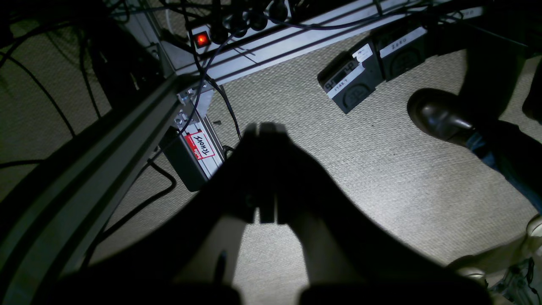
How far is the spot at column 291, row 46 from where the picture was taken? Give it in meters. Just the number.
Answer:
0.488
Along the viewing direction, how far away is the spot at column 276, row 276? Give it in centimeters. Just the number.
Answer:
104.4
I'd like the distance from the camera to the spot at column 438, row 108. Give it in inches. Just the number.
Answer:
23.4
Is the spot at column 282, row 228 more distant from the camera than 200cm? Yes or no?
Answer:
No
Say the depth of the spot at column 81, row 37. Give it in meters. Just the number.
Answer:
0.522
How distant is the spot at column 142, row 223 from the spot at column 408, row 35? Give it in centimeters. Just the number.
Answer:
95.5
